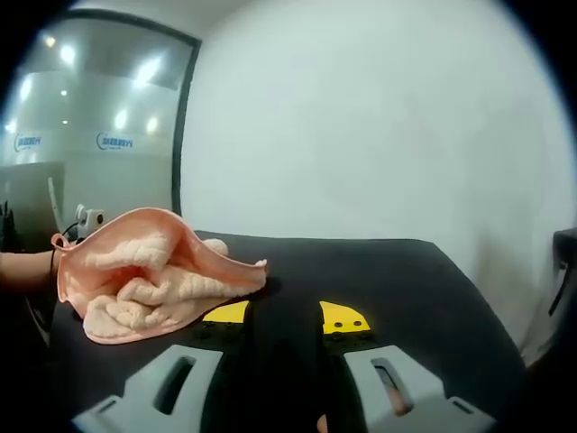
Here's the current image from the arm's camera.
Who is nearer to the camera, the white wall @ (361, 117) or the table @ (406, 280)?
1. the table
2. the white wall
1.
